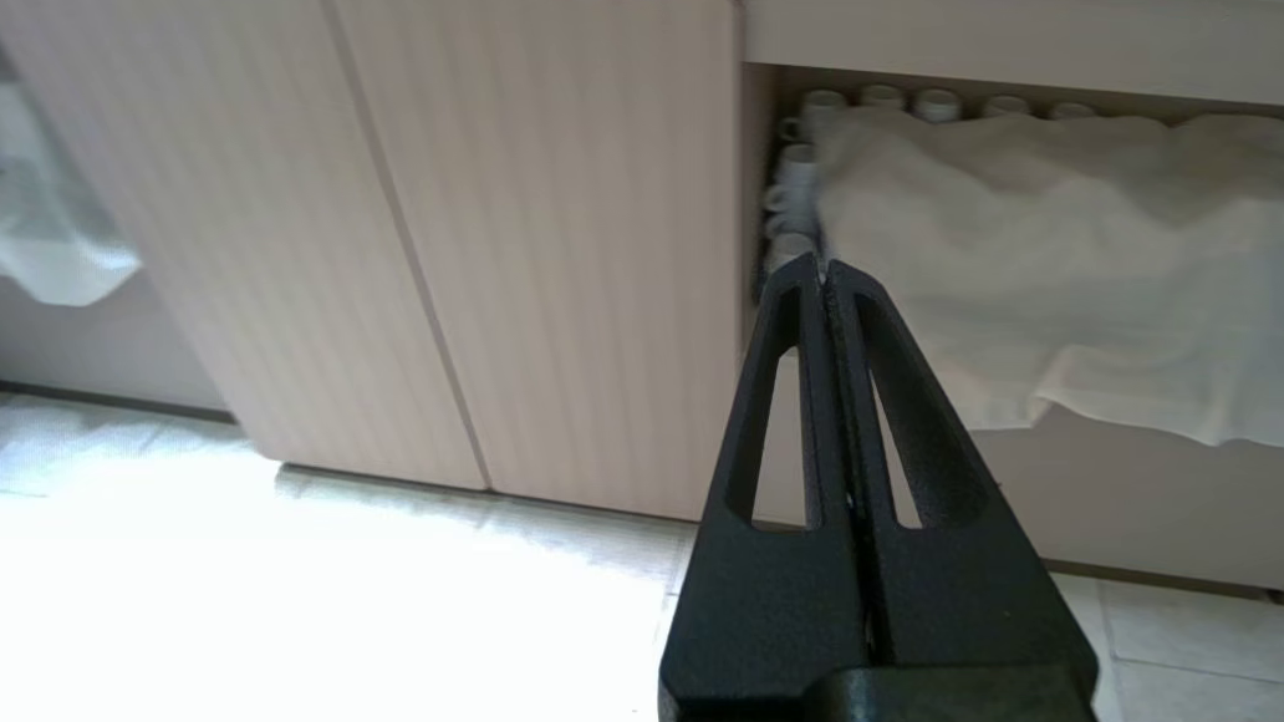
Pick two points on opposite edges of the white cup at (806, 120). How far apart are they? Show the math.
Real size ~ 8.9 cm
Edge pixels: (788, 140), (835, 90)
Size in pixels = sqrt((835 - 788)**2 + (140 - 90)**2) = 69 px
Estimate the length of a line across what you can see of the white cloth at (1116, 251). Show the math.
Real size ~ 37.7 cm
Edge pixels: (1111, 421), (1121, 118)
Size in pixels = sqrt((1121 - 1111)**2 + (421 - 118)**2) = 303 px
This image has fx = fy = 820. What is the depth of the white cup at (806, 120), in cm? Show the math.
Depth = focal length * real size / size in pixels = 820 * 8.9 / 69 = 105.8 cm
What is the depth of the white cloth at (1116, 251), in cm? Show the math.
Depth = focal length * real size / size in pixels = 820 * 37.7 / 303 = 102.0 cm
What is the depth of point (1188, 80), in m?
0.714
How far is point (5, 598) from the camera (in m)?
1.207
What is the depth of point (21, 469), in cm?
138.2
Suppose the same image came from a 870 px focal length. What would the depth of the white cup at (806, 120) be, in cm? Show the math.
Depth = focal length * real size / size in pixels = 870 * 8.9 / 69 = 112.2 cm
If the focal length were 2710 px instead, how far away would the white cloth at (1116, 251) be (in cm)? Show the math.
Depth = focal length * real size / size in pixels = 2710 * 37.7 / 303 = 337.2 cm
